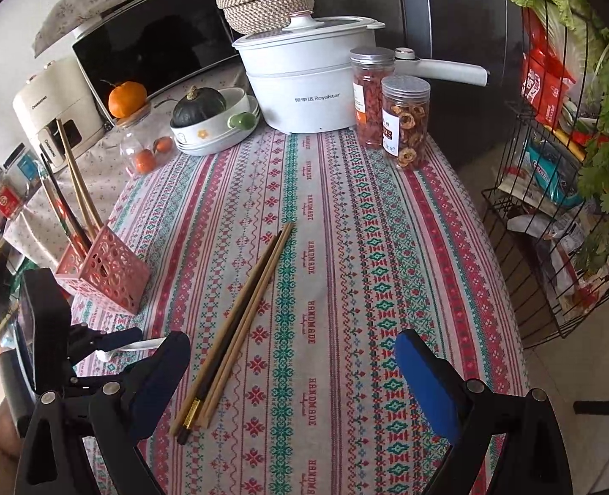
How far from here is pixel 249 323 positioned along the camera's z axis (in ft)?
0.765

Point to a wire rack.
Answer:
(554, 216)

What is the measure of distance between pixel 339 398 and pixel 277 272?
138mm

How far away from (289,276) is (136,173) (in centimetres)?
44.0

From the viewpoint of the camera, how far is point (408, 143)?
28.5cm

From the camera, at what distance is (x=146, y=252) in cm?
31.7

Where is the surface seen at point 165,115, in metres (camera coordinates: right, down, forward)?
(-0.279, -0.274, 0.428)

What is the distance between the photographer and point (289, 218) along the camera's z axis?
12.08 inches

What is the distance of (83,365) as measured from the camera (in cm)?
22.6

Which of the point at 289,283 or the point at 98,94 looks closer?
the point at 289,283

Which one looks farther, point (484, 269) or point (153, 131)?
point (153, 131)

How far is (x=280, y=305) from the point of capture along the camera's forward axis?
0.241m

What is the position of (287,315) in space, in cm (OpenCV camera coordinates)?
(-1.6, 6.3, 23.5)

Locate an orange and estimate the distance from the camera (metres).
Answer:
(145, 164), 0.434 metres

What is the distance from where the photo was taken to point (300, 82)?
0.309m

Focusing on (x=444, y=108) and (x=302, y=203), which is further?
(x=444, y=108)

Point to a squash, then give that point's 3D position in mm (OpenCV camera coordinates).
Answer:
(197, 107), at (-175, -238, 366)

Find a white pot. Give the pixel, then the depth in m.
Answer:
(309, 85), 0.313 m

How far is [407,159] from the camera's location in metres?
0.306

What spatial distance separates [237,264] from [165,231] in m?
0.145

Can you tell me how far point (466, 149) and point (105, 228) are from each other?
0.897m
